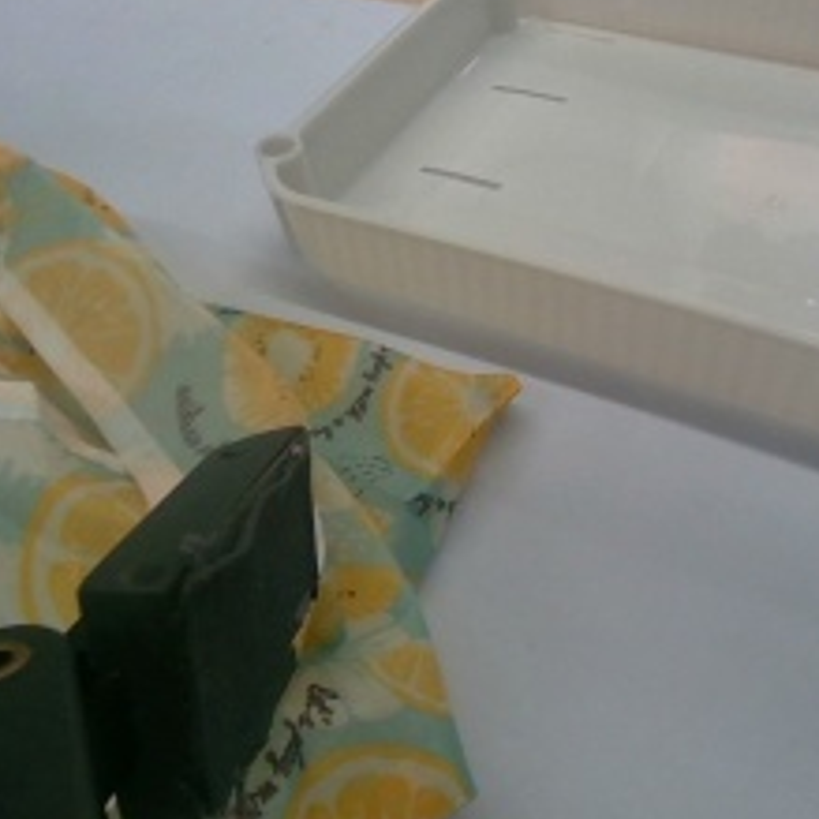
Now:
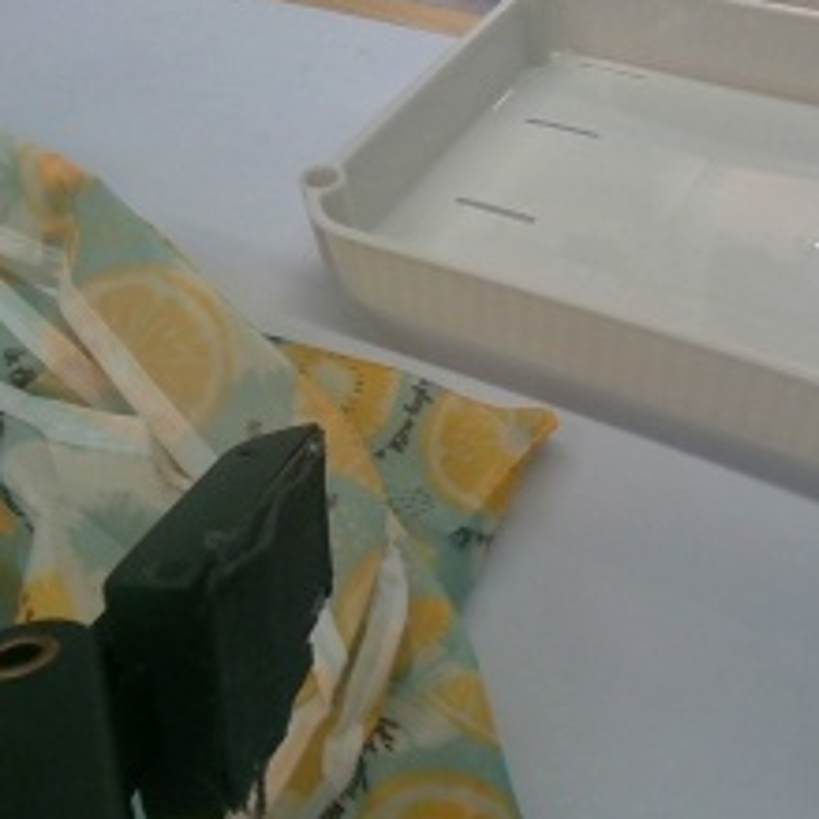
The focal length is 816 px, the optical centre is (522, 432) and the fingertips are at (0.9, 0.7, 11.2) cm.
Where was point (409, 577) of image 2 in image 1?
[356, 545]
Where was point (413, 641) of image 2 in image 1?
[355, 609]
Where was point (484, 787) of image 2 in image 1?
[431, 759]
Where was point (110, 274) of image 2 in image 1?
[38, 251]
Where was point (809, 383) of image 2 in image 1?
[775, 337]
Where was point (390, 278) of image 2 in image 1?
[352, 247]
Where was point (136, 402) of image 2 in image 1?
[66, 377]
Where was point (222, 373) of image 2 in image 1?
[152, 341]
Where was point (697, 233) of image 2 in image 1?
[672, 197]
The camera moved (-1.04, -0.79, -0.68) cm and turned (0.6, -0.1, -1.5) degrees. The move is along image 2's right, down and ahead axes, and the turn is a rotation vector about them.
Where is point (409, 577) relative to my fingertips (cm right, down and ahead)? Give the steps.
In image 1: (356, 545)
Lens distortion: small
With the camera's turn undone = (356, 545) rotated by (-0.6, 0.1, 1.5) degrees = (354, 549)
Shift in x = 354 - 409 = -55 px
Pixels from centre = 354 - 522 = -168 px
Depth = (focal length × move right - pixels from centre × move ahead) / shift = (816 × (-1.04) - (-168) × (-0.68)) / (-55) = (-848.64 - 114.24) / (-55) = -962.88 / (-55) = 17.5 cm
Right of the camera = (x - centre x) × depth / focal length = (409 - 522) × 17.5 / 816 = -2.4 cm
Down from the camera = (y - centre y) × depth / focal length = (577 - 432) × 17.5 / 816 = 3.1 cm
From the fingertips = (right, down, depth) - fingertips = (-2.4, 3.1, 17.5) - (0.9, 0.7, 11.2) = (-3.3, 2.4, 6.3) cm
Would the fingertips close on that exact spot? no
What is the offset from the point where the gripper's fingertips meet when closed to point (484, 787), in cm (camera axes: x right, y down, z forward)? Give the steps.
In image 1: (431, 759)
Lens distortion: small
With the camera's turn undone = (431, 759) rotated by (-0.6, 0.1, 1.5) degrees = (423, 766)
Shift in x = 423 - 484 = -61 px
Pixels from centre = 423 - 522 = -99 px
Depth = (focal length × move right - pixels from centre × move ahead) / shift = (816 × (-1.04) - (-99) × (-0.68)) / (-61) = (-848.64 - 67.32) / (-61) = -915.96 / (-61) = 15.0 cm
Right of the camera = (x - centre x) × depth / focal length = (484 - 522) × 15.0 / 816 = -0.7 cm
Down from the camera = (y - centre y) × depth / focal length = (787 - 432) × 15.0 / 816 = 6.5 cm
From the fingertips = (right, down, depth) - fingertips = (-0.7, 6.5, 15.0) - (0.9, 0.7, 11.2) = (-1.6, 5.8, 3.8) cm
Would the fingertips close on that exact spot? no
